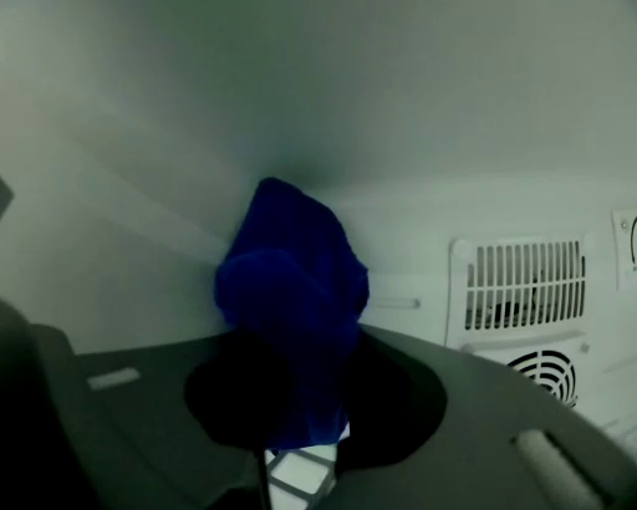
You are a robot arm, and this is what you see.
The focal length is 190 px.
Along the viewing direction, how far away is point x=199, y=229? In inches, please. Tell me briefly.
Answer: From the viewpoint of this photo, point x=199, y=229 is 3.4in away.
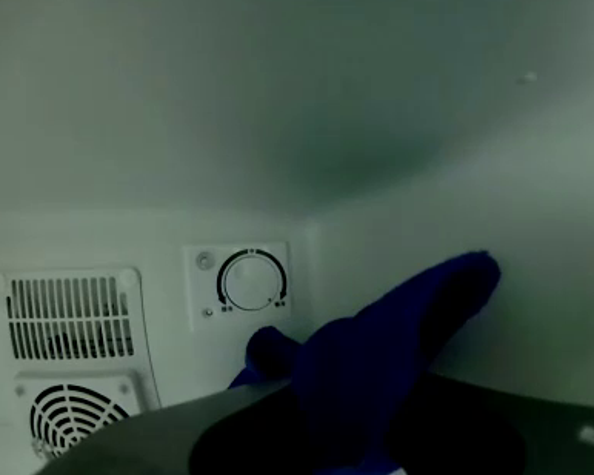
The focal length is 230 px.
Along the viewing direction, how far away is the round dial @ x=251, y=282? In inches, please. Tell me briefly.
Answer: From the viewpoint of this photo, the round dial @ x=251, y=282 is 5.9in away.
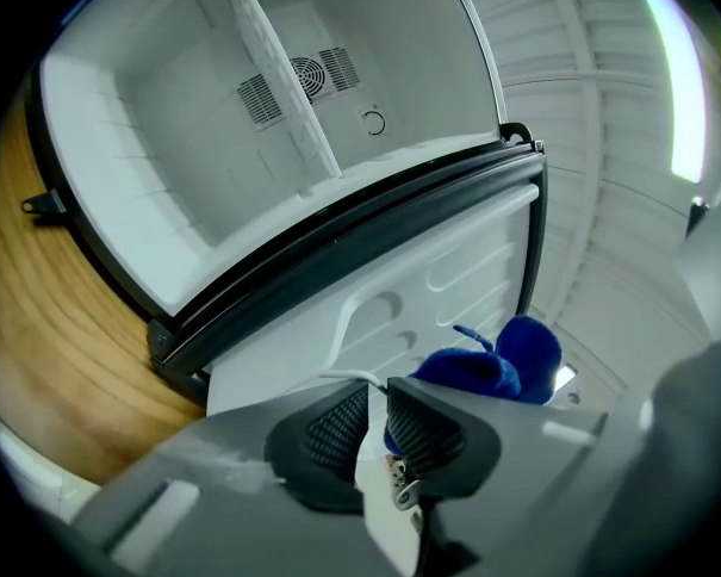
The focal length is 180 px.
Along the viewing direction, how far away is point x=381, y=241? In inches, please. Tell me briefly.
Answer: From the viewpoint of this photo, point x=381, y=241 is 4.7in away.
